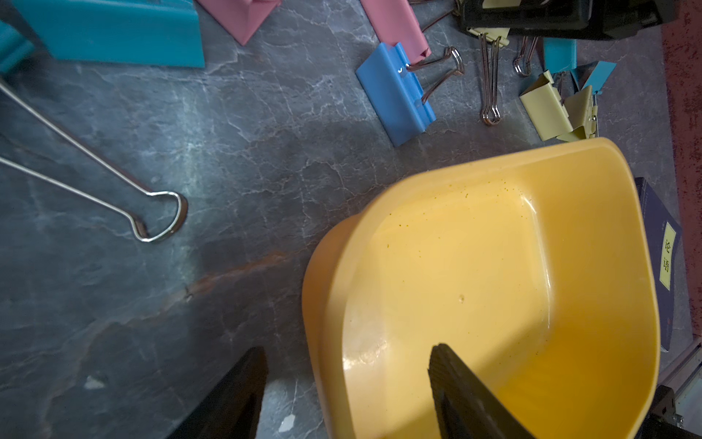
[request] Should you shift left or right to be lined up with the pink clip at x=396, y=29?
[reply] right
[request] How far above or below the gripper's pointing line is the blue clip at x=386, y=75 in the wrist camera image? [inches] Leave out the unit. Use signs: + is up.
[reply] +3.6
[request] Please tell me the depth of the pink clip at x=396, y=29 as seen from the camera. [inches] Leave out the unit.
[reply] 6.1
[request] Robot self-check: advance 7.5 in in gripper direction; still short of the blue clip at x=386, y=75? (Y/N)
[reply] N
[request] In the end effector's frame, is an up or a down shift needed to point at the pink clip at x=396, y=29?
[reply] up
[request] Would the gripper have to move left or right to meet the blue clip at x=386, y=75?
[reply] right
